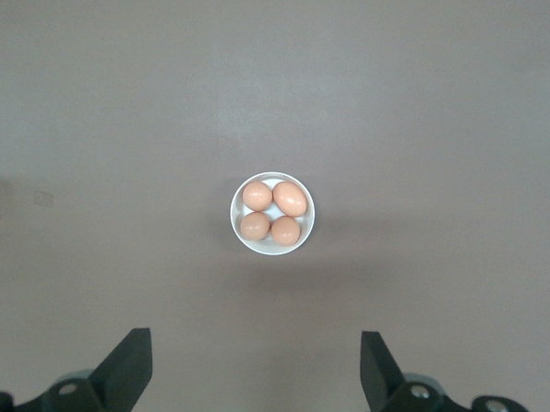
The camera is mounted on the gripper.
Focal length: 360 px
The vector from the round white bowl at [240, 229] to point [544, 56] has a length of 19.6 inches.
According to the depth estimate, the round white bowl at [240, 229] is 20.2 inches from the camera.
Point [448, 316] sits 22.2 inches from the camera.
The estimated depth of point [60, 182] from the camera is 22.1 inches.
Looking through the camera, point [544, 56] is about 19.7 inches away.
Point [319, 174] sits 21.3 inches from the camera.
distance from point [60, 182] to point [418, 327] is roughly 24.2 inches
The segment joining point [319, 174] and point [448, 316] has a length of 12.3 inches.
